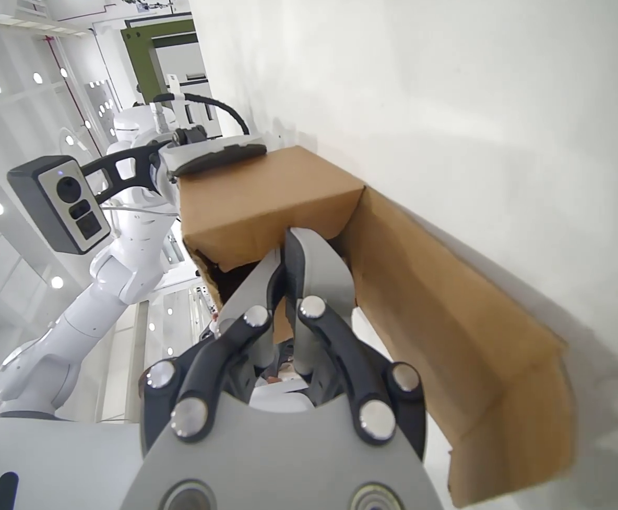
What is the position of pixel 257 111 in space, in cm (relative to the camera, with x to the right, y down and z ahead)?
(-5.2, -14.1, 23.2)

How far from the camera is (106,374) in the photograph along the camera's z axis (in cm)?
428.1

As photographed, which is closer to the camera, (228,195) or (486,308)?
(486,308)

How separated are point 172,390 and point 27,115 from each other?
7097 millimetres

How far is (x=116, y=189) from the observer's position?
0.213 m

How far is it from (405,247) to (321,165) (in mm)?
66

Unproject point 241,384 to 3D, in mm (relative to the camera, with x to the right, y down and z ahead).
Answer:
(-21, 41, 77)

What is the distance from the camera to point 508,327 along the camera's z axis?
6.5cm

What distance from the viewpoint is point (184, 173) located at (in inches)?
5.47

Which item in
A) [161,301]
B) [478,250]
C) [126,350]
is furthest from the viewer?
[161,301]

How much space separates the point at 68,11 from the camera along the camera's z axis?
3.896 meters

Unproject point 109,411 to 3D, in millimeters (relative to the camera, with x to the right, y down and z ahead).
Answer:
(-3333, 2624, 3820)

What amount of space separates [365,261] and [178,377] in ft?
0.306

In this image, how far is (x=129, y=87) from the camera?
503.5 centimetres

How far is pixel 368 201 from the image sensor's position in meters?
0.109

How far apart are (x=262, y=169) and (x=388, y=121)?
7.8cm

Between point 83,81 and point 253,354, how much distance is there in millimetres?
8173

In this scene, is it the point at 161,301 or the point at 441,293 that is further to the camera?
the point at 161,301

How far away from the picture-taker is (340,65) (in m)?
0.092

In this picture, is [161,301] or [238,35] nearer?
[238,35]

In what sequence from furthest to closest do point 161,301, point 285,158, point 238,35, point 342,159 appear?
point 161,301 > point 238,35 > point 285,158 > point 342,159

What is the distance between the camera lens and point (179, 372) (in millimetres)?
66
